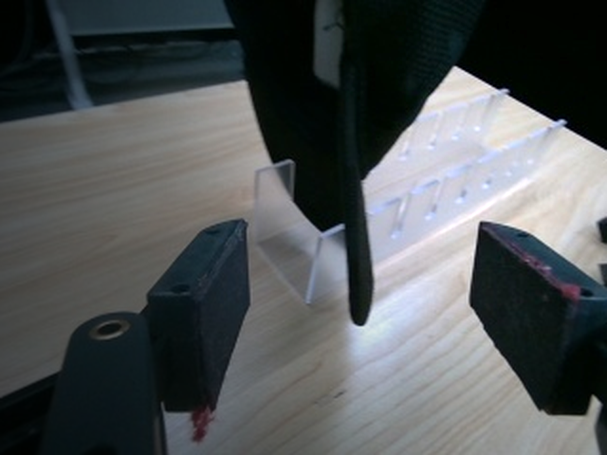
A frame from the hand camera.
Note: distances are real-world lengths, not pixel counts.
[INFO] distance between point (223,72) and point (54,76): 64.3 centimetres.
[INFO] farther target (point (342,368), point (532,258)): Point (342,368).
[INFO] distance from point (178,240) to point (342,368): 14.7 centimetres.
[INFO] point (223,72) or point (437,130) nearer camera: Point (437,130).
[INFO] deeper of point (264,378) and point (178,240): Point (178,240).
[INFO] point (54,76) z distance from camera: 159.8 centimetres.
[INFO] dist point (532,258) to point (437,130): 32.5 centimetres.
